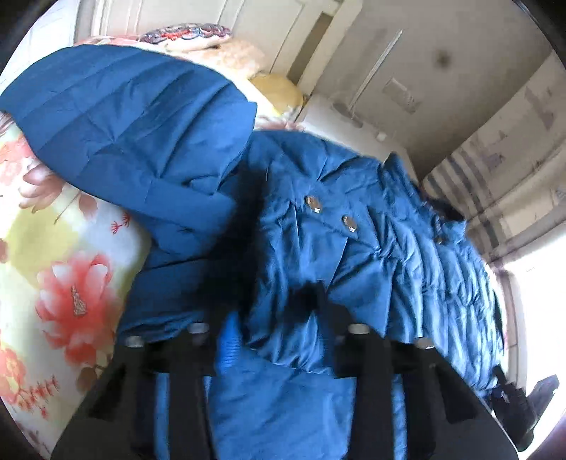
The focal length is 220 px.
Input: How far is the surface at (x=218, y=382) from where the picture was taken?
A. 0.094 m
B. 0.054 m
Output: A. 0.094 m
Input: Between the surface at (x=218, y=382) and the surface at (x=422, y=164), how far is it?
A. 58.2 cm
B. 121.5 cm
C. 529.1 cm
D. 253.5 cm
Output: B. 121.5 cm
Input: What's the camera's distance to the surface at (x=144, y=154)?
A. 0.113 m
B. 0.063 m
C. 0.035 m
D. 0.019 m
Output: A. 0.113 m
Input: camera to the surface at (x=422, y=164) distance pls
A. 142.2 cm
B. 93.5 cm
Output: B. 93.5 cm
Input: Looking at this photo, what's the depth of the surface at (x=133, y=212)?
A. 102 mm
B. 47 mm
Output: A. 102 mm
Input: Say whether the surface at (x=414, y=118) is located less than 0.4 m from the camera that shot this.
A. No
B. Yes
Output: A. No
